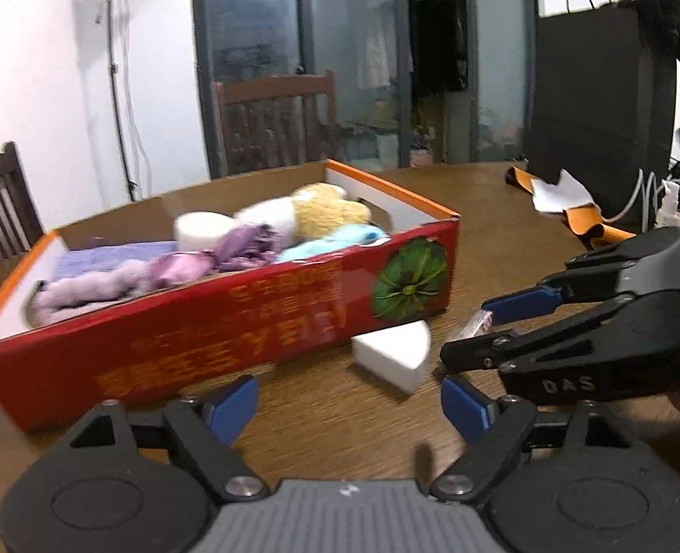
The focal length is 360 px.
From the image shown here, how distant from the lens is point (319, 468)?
151 mm

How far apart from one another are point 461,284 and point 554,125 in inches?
17.05

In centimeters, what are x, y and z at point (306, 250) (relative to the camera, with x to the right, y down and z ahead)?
(-1.9, -1.5, 21.1)

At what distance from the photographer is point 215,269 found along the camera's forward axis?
260mm

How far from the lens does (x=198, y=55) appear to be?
148.0 centimetres

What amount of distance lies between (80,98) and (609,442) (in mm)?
1984

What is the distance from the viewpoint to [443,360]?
7.73 inches

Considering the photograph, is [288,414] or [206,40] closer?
[288,414]

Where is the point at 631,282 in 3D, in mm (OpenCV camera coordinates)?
(131, 1, 124)

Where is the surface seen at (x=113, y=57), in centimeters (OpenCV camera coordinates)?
(-102.0, -99.5, 116.6)

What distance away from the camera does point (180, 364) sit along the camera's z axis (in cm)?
18.1

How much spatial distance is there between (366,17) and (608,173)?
1884mm

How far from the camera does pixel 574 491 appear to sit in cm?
4.7

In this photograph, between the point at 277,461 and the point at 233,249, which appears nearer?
the point at 277,461

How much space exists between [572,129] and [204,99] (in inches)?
67.14

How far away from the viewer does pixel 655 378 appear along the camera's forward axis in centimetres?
8.2

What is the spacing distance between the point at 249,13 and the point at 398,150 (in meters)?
1.211

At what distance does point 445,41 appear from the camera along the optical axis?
216.3 centimetres

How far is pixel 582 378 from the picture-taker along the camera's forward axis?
0.102m

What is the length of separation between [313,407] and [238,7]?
6.675 ft

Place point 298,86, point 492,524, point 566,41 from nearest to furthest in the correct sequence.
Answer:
point 492,524 → point 566,41 → point 298,86

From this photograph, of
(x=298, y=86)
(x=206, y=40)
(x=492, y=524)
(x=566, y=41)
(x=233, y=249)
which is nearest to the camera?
(x=492, y=524)

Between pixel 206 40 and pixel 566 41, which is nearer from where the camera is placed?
pixel 566 41
